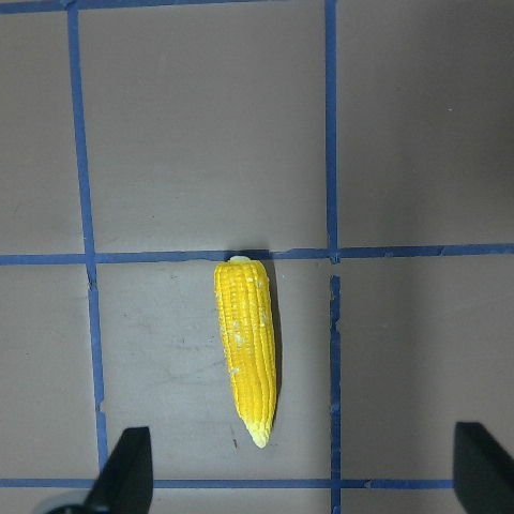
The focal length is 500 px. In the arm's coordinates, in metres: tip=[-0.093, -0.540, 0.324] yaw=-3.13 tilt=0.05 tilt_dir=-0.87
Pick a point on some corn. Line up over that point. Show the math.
Corn: pixel (246, 348)
Going straight down, the gripper lands at: (286, 292)
Error right in the picture ≈ -0.038 m
Error up in the picture ≈ -0.045 m
Picture right, in the arm's axes = (cos(yaw), sin(yaw)) = (cos(-3.13), sin(-3.13)) = (-1.000, -0.012)
Picture up, in the arm's axes = (-sin(yaw), cos(yaw)) = (0.012, -1.000)
Move = error right × picture right + error up × picture up = -0.038 × (-1.000, -0.012) + (-0.045) × (0.012, -1.000) = (0.037, 0.045) m
New position = tip + move = (-0.093, -0.540) + (0.037, 0.045) = (-0.056, -0.495) m
Length of the move = √(0.037² + 0.045²) = 0.058 m
Lined up before moving (within 0.02 m)? 0.058 ≥ 0.02, so no
